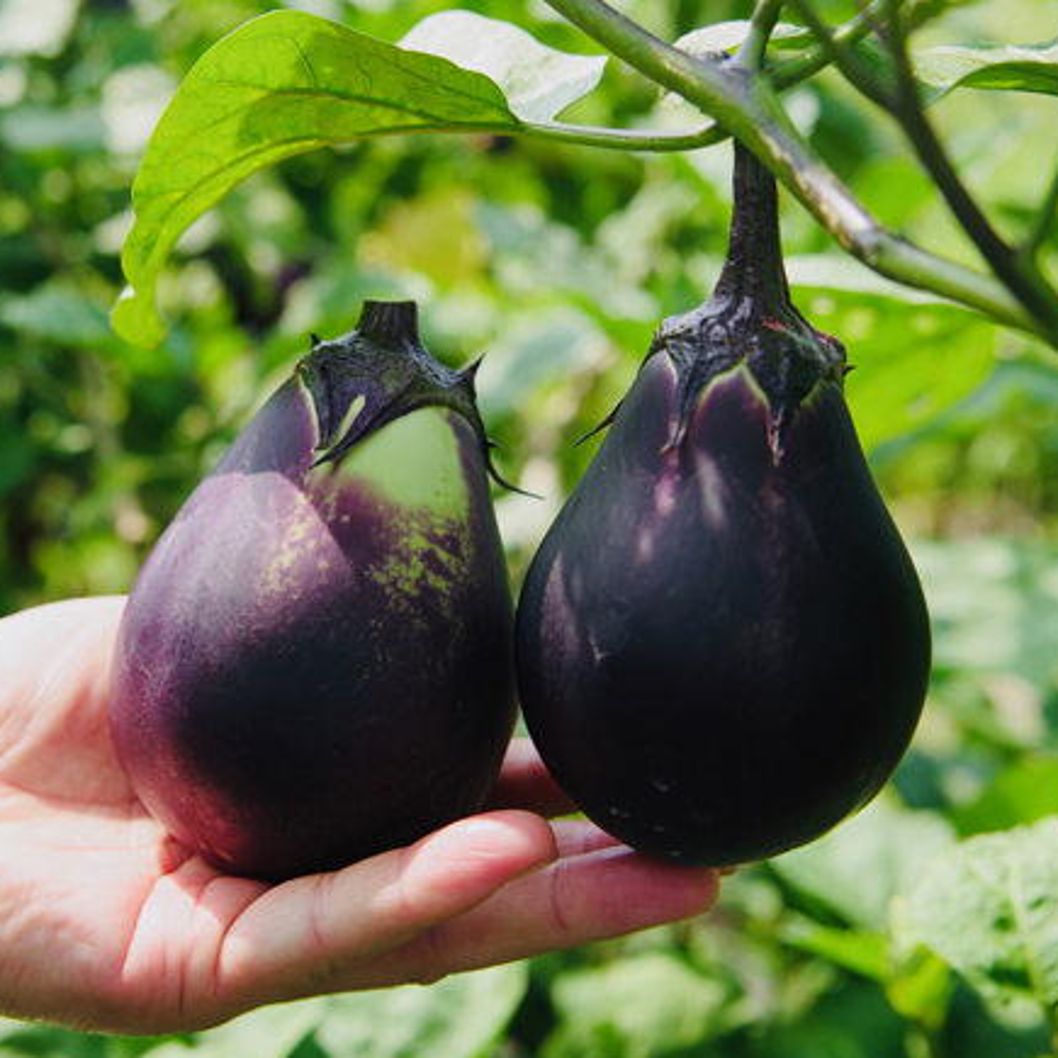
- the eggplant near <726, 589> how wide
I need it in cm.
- Approximately 7.7 cm.
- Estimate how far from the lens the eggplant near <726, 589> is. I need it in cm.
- Approximately 32.7 cm.
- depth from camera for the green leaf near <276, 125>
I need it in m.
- Approximately 0.356 m.
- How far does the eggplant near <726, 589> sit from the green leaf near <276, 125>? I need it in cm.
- Approximately 13.0 cm.
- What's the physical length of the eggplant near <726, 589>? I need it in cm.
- Approximately 13.5 cm.
